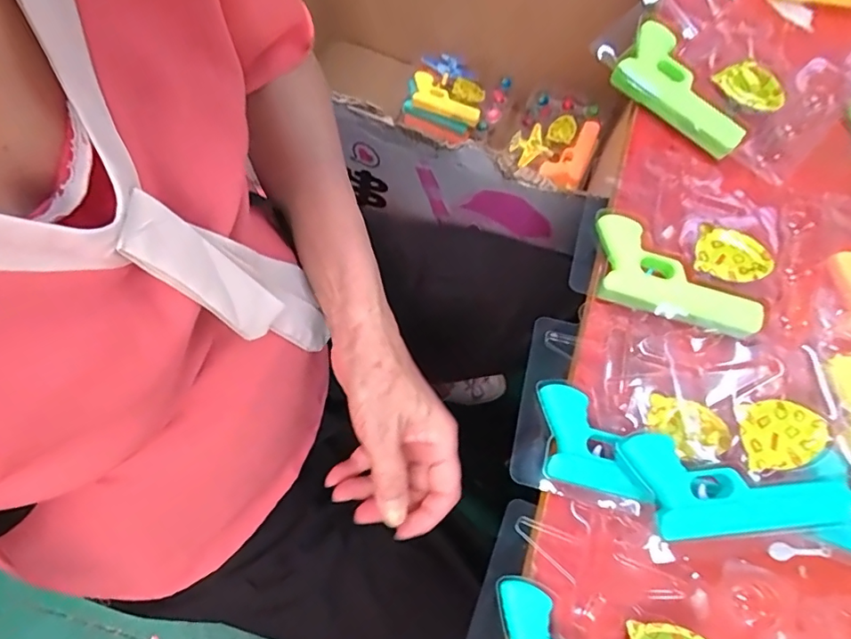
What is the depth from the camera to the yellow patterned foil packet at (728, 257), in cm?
36.7
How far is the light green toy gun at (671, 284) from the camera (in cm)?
36.5
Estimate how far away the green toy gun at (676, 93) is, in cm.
40.8
